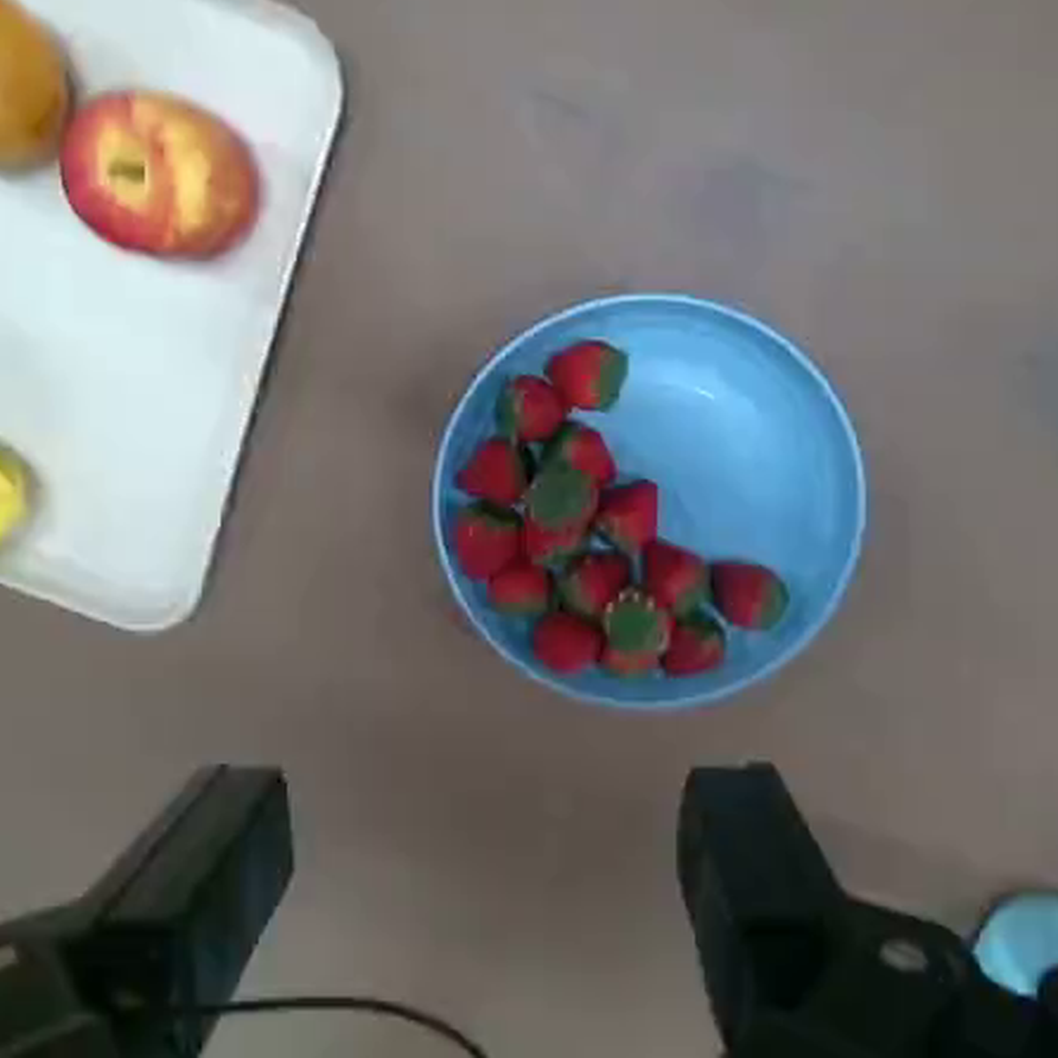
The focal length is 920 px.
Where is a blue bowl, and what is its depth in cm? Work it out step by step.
Location: (724, 416)
Edges: (432, 501), (864, 501)
Span in pixels = 864 - 432 = 432 px
True span ≈ 19.8 cm
Depth = focal length · true span / span in pixels = 920 · 19.8 / 432 = 42.2 cm
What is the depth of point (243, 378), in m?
0.444
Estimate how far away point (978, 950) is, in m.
0.488
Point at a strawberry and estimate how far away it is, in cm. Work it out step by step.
Location: (587, 371)
Edges: (550, 361), (622, 385)
Span in pixels = √((622 - 550)² + (385 - 361)²) = 76 px
True span ≈ 3.4 cm
Depth = focal length · true span / span in pixels = 920 · 3.4 / 76 = 41.2 cm
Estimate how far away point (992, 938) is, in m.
0.481
